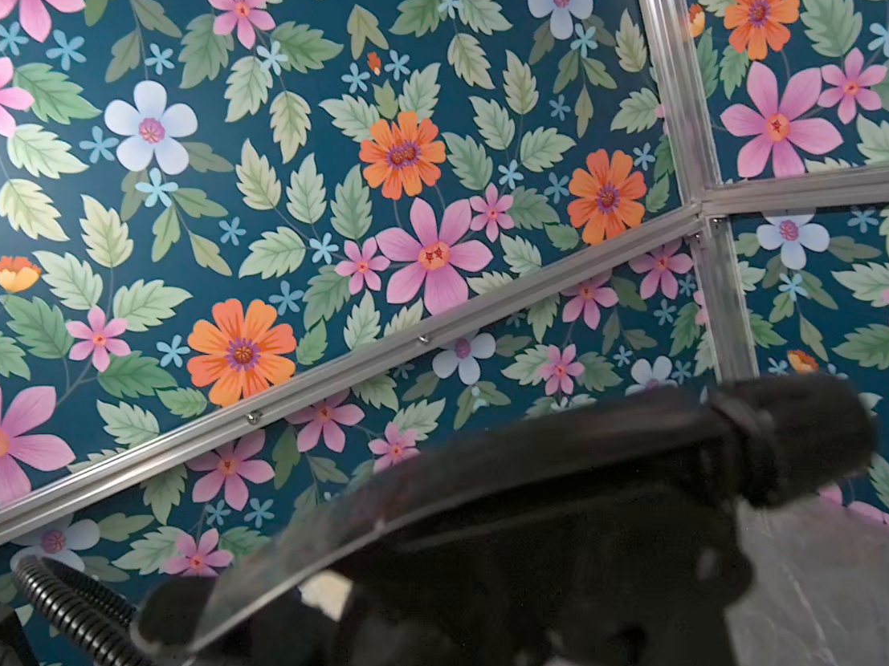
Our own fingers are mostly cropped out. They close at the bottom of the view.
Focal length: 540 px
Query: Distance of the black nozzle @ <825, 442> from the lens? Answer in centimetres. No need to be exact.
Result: Looks like 9 cm.
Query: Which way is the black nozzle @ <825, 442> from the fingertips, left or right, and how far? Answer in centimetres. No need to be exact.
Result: Probably 7 cm right.
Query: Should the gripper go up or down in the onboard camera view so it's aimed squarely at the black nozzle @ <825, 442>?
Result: Go up to aim at the black nozzle @ <825, 442>.
